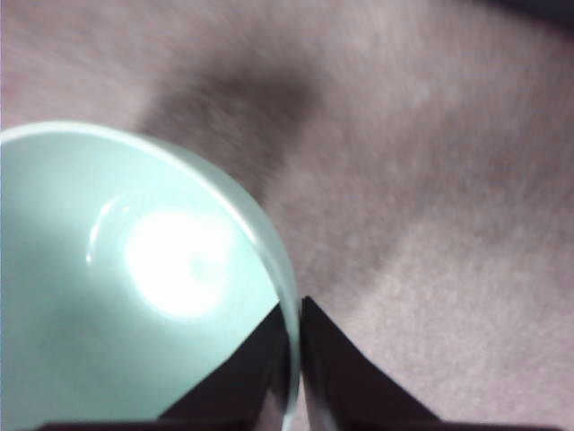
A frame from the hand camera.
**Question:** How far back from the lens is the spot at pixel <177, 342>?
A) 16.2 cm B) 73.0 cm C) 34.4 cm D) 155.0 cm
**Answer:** A) 16.2 cm

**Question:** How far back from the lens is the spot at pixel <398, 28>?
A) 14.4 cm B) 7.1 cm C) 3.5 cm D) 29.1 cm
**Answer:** A) 14.4 cm

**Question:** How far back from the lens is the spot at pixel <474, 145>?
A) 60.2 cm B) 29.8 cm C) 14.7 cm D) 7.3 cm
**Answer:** C) 14.7 cm

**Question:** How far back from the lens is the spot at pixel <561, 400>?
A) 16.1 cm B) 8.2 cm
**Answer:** A) 16.1 cm

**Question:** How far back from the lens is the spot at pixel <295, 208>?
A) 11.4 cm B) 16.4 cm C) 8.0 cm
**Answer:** B) 16.4 cm

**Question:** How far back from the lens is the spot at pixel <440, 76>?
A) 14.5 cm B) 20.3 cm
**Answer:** A) 14.5 cm

